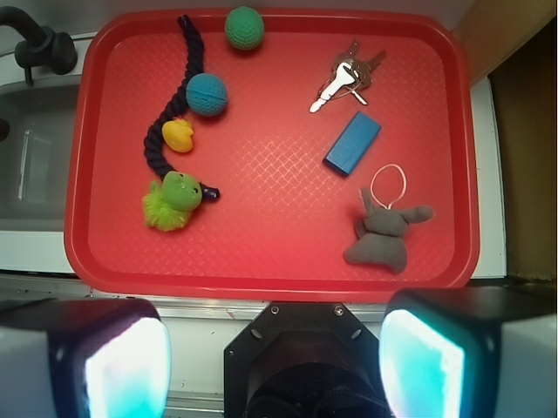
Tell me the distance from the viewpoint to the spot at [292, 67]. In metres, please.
about 0.315 metres
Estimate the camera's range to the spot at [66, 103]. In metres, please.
about 0.330 metres
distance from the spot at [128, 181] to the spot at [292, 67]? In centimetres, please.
about 22.0 centimetres
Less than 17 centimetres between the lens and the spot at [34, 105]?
nope
